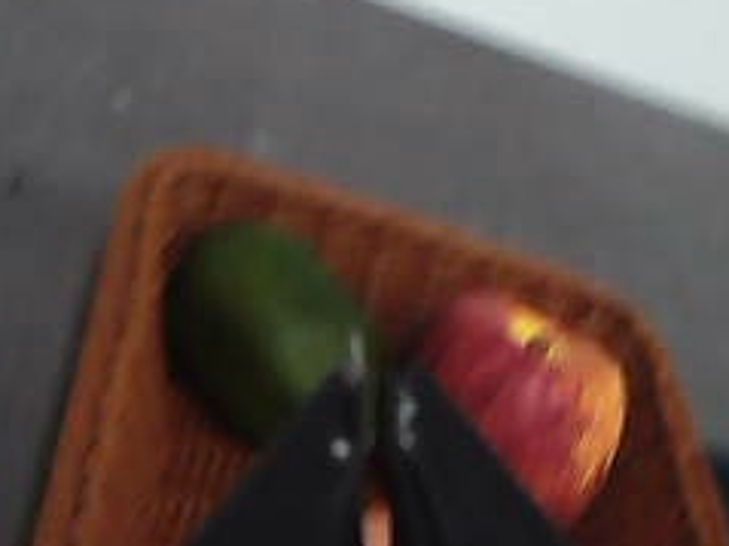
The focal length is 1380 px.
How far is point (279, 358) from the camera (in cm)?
41.4
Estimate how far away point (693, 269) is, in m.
0.675
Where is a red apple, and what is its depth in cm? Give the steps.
Pixel: (544, 391)
Edge pixels: (459, 298), (609, 467)
Span in pixels = √((609 - 459)² + (467 - 298)²) = 226 px
Real span ≈ 6.7 cm
Depth = focal length × real span / span in pixels = 1380 × 6.7 / 226 = 40.9 cm
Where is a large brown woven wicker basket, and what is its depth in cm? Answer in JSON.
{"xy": [144, 462], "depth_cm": 39.3}
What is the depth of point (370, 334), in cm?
43.6
